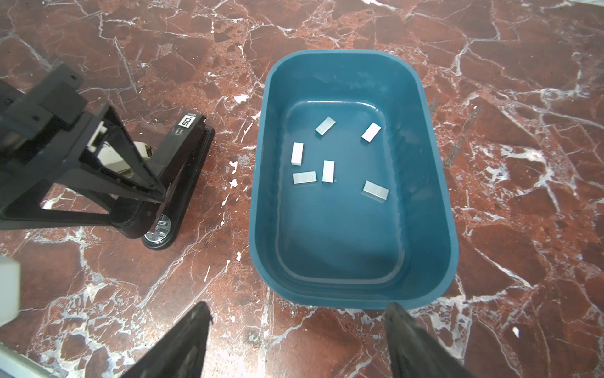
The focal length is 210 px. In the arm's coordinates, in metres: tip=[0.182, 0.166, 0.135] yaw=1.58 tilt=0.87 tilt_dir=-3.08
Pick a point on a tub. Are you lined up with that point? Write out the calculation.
Tub: pixel (271, 196)
Where the gripper would land if lowered straight down: (297, 302)
Error right in the image ≈ -0.028 m
Error up in the image ≈ 0.093 m
Image right, in the arm's axes = (cos(yaw), sin(yaw)) = (cos(1.58), sin(1.58)) = (-0.009, 1.000)
Image up, in the arm's axes = (-sin(yaw), cos(yaw)) = (-1.000, -0.009)
Move = error right * image right + error up * image up = -0.028 * (-0.009, 1.000) + 0.093 * (-1.000, -0.009) = (-0.093, -0.029) m
New position = tip + move = (0.182, 0.166) + (-0.093, -0.029) = (0.089, 0.137) m
Length of the move = sqrt((-0.093)^2 + (-0.029)^2) = 0.097 m
Lined up (within 0.02 m)? 0.097 >= 0.02, so no
